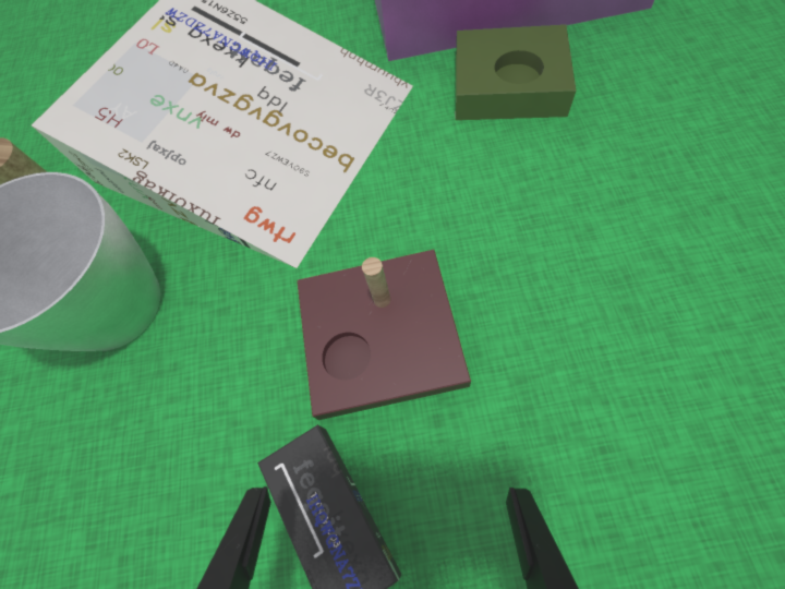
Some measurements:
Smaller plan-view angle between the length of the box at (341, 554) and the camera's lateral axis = 58 deg
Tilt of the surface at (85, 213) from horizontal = 78 deg
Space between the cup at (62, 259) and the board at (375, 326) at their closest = 70 mm
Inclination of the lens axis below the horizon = 65 deg
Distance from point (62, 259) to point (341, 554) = 198 mm
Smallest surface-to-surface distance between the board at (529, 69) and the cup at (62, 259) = 181 mm
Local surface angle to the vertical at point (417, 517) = 90 deg
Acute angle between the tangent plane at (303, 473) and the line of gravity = 90 deg
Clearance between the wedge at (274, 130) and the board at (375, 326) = 13 mm
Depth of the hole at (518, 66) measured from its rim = 9 mm
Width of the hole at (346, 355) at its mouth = 22 mm
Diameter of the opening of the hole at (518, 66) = 27 mm
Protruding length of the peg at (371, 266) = 33 mm
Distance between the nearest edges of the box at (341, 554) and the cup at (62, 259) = 90 mm
